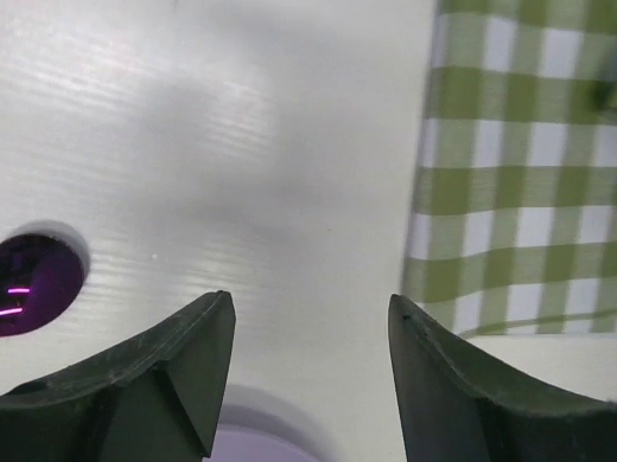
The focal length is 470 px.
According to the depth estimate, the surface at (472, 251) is 27.2 cm from the camera.
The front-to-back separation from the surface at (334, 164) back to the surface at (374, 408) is 4.2 cm.
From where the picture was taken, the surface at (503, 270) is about 28.4 cm away.
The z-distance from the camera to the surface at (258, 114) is 22.7 cm.
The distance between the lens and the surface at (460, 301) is 27.2 cm.
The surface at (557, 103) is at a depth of 26.7 cm.
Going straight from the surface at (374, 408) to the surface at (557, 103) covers 21.2 cm.
